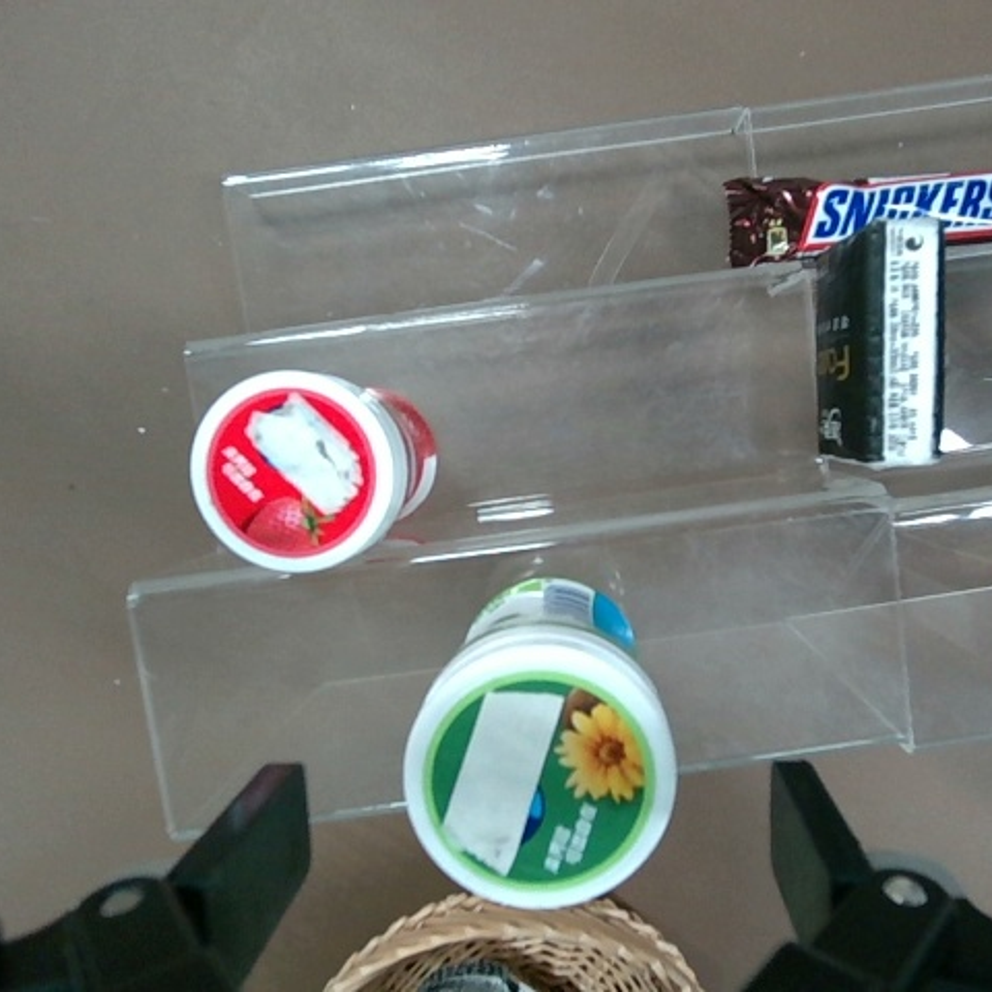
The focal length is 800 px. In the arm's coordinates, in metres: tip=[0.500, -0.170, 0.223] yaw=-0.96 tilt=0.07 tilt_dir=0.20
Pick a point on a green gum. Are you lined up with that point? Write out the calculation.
Green gum: at (538, 767)
Going straight down, the gripper lands at: (542, 770)
Gap right in the image ≈ -0.001 m
Gap up in the image ≈ 0.002 m
Image right, in the arm's axes = (cos(yaw), sin(yaw)) = (cos(-0.96), sin(-0.96)) = (0.574, -0.819)
Image up, in the arm's axes = (-sin(yaw), cos(yaw)) = (0.819, 0.574)
Move = gap right · image right + gap up · image up = -0.001 · (0.574, -0.819) + 0.002 · (0.819, 0.574) = (0.001, 0.002) m
Goal = tip + move = (0.500, -0.170) + (0.001, 0.002) = (0.501, -0.168) m
Distance to move = √(0.001² + 0.002²) = 0.002 m
Lined up (within 0.02 m)? 0.002 < 0.02, so yes
